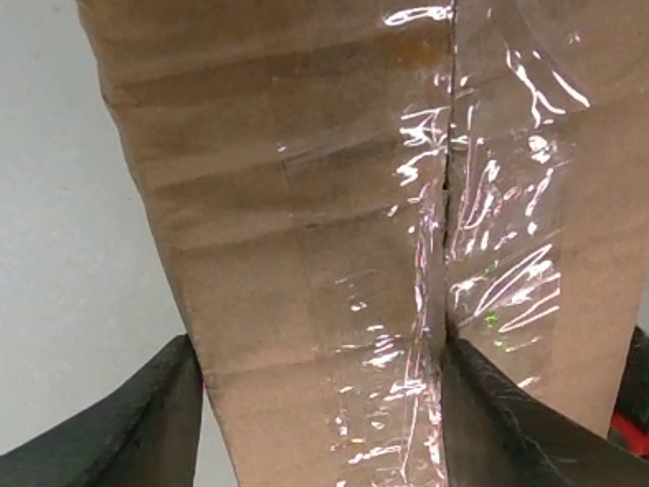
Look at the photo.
> Camera-to-surface at (x=491, y=126) range? In cm, please.
Approx. 12.7cm.
> Quick one: depth of the surface at (x=377, y=225)? In cm, please.
Approx. 13.0cm.
> Which is closer to the camera if you compare the surface at (x=243, y=451) and the surface at (x=585, y=0)?
The surface at (x=585, y=0).
> what depth is the surface at (x=309, y=68) at
In cm, please.
Approx. 11.3cm.
> Let me know the depth of the surface at (x=532, y=309). In cm, please.
Approx. 15.2cm.
> What's the camera depth reading for the surface at (x=471, y=276)? In cm, please.
Approx. 14.3cm.
